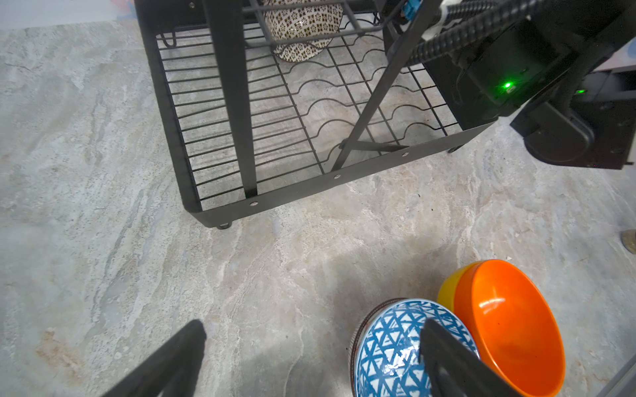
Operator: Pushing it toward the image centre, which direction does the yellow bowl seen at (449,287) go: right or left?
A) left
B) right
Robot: A
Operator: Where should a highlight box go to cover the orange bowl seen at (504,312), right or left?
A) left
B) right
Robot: B
